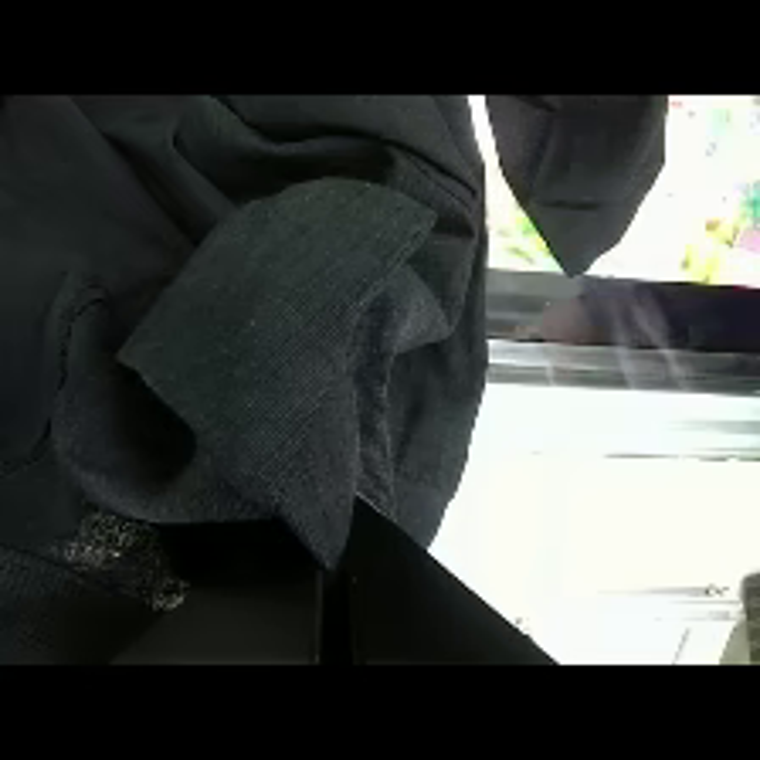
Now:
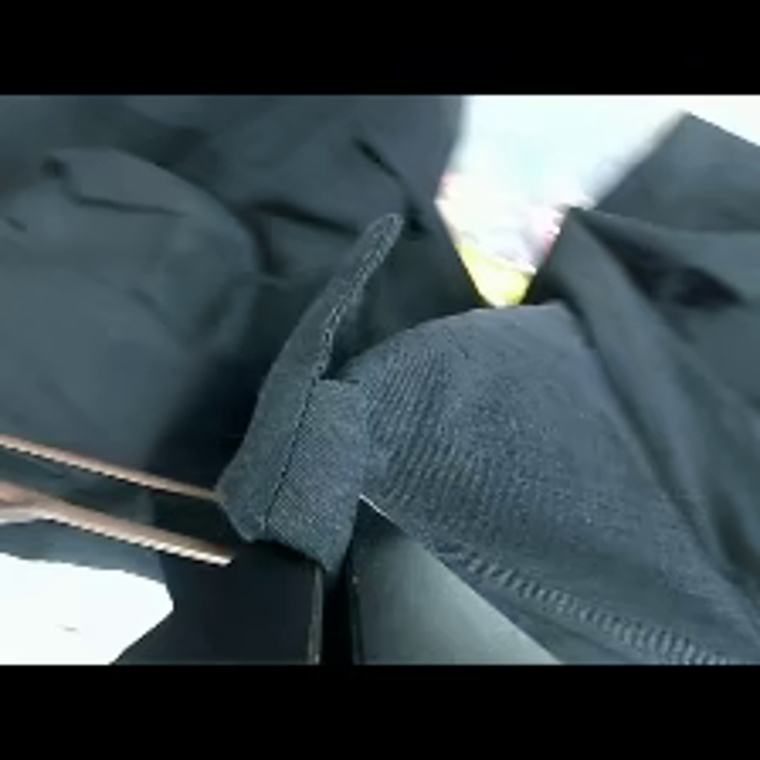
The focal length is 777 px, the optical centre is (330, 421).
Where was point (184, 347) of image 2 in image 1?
out of view
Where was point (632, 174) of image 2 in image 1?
out of view
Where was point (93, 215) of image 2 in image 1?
out of view
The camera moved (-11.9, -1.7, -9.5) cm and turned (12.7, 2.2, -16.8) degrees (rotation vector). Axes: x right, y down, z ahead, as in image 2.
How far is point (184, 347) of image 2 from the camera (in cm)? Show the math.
Same point in image 1: out of view, so can't triangulate
Depth ~ 36.8 cm
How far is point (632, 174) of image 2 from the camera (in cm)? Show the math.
Same point in image 1: out of view, so can't triangulate
Depth ~ 40.9 cm
